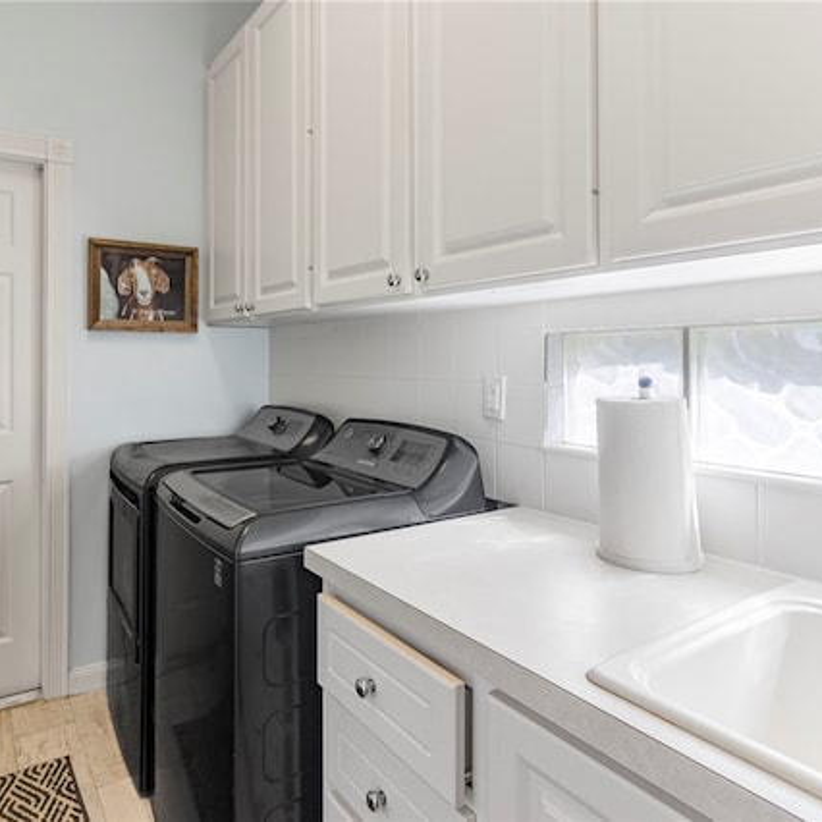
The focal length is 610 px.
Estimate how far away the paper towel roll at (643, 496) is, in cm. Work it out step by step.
Endpoints: (651, 397), (652, 572)
Real size ≈ 30.9 cm
Apparent size = √((652 − 651)² + (572 − 397)²) = 175 px
Depth = focal length × real size ÷ apparent size = 610 × 30.9 ÷ 175 = 107.7 cm
